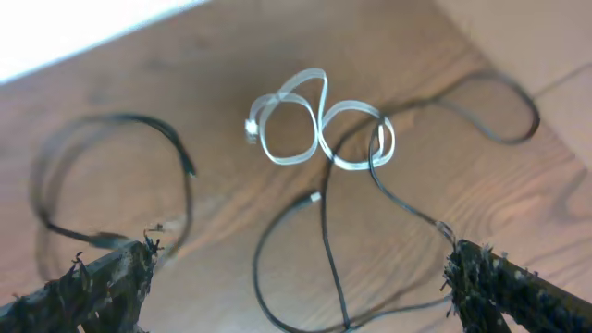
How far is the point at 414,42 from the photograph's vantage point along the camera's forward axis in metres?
0.479

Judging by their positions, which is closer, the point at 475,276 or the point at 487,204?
the point at 475,276

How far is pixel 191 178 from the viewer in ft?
1.287

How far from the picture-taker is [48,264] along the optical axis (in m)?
0.351

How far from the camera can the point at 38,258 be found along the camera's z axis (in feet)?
1.157

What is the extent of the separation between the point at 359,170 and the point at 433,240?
5.07 inches

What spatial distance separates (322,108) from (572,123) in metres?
0.356

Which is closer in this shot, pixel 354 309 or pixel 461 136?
pixel 354 309

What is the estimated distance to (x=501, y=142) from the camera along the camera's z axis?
43.2 cm

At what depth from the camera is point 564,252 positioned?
388mm

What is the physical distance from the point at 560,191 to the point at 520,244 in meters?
0.105

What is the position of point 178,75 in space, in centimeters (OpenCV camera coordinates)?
(-16.9, -13.2, 43.8)

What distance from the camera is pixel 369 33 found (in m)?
0.480

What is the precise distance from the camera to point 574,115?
0.417 metres

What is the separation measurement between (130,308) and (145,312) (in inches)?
12.12

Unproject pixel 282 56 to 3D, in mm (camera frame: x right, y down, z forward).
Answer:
(-16, -165, 457)

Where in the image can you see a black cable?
(395, 197)

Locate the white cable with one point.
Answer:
[321,125]
